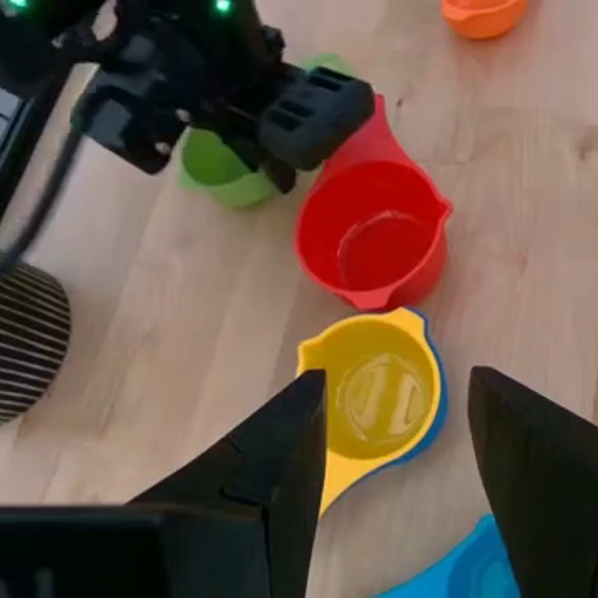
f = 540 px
Input: find the forward offset of the yellow cup at (374, 396) from the fingertips along the gripper's axis
Output: 0.177 m.
Input: Follow the gripper's pointing line: does it get within 0.05 m of the yellow cup at (374, 396)?
Output: Nope.
